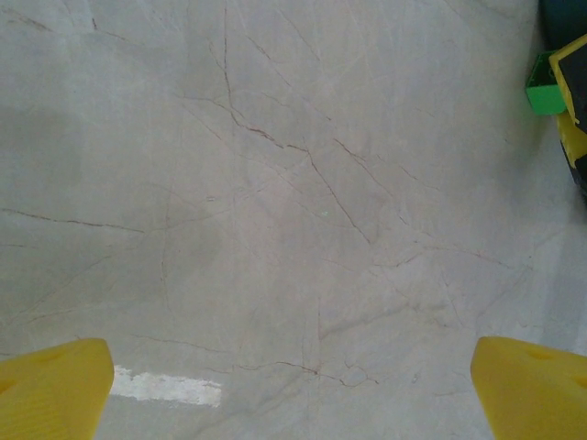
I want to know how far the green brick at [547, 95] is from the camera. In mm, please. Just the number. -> 239
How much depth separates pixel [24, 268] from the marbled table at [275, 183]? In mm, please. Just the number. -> 43
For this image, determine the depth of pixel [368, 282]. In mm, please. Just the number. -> 182
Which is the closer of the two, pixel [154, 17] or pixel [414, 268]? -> pixel [154, 17]
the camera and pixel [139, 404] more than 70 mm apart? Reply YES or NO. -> YES
